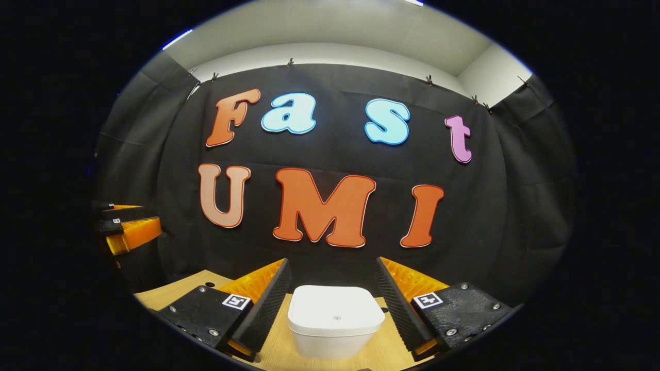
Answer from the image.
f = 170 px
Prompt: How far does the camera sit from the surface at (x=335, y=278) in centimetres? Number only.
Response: 53.9

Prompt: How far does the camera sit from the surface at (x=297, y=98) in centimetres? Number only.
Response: 51.7

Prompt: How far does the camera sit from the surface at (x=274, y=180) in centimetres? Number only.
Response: 51.8

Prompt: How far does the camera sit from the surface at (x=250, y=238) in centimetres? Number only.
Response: 52.6

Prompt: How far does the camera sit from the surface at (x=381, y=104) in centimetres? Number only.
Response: 52.7

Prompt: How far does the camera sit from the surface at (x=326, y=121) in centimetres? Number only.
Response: 52.1

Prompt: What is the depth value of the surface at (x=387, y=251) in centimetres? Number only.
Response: 53.7

